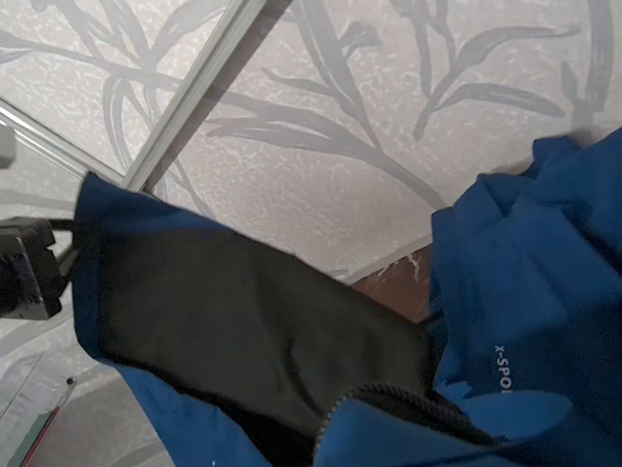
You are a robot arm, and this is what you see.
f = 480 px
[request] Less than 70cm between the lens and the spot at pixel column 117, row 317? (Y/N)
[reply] Y.
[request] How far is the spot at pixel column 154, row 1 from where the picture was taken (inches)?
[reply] Approx. 22.6in.
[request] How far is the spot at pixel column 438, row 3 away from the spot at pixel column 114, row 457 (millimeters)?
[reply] Approx. 723mm.
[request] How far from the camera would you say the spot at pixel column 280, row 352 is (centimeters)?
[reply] Approx. 39.8cm.
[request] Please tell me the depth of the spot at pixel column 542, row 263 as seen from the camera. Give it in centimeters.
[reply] Approx. 39.6cm.
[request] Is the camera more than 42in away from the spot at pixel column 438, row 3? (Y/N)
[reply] N.
